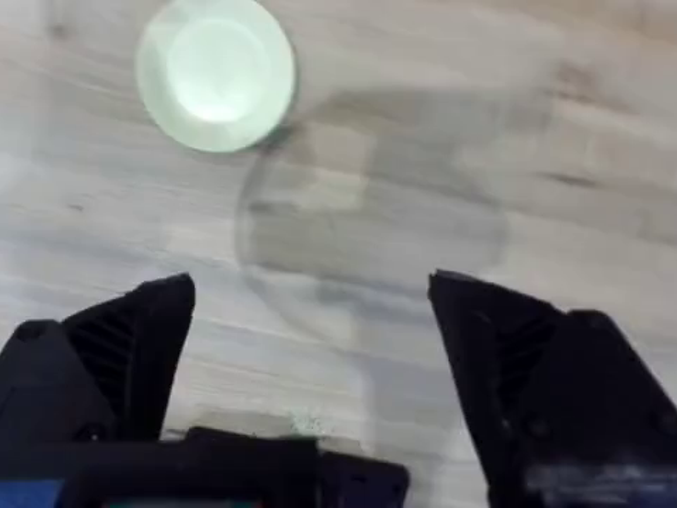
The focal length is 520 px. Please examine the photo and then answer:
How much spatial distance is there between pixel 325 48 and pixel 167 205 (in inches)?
6.71

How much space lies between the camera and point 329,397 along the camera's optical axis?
1.469 ft

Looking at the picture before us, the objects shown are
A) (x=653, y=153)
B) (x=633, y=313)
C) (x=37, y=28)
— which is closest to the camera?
(x=37, y=28)

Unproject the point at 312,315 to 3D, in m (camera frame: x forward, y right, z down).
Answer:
(0.429, -0.022, 0.051)

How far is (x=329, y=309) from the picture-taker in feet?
1.406

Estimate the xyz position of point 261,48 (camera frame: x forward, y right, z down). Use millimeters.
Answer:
(371, -56, -150)

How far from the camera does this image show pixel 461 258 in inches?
16.73

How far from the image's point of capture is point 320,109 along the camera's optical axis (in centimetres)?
39.0

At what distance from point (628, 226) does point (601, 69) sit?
0.410 feet

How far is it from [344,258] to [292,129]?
0.363ft

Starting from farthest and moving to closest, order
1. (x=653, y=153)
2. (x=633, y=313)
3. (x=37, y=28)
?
(x=633, y=313)
(x=653, y=153)
(x=37, y=28)

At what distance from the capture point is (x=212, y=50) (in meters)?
0.370

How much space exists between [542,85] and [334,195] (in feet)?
0.579

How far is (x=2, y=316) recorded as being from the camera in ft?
1.354

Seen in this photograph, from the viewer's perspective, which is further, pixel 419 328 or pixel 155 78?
pixel 419 328

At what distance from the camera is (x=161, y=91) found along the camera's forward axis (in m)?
0.374

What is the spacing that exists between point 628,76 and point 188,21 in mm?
330

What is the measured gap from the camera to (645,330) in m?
0.450

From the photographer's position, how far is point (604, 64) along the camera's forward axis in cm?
39.6

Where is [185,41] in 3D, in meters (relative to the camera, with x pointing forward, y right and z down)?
(0.368, -0.112, -0.155)

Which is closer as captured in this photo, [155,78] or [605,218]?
[155,78]

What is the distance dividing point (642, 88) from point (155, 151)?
1.224 feet

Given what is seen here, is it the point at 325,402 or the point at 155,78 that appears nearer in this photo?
the point at 155,78
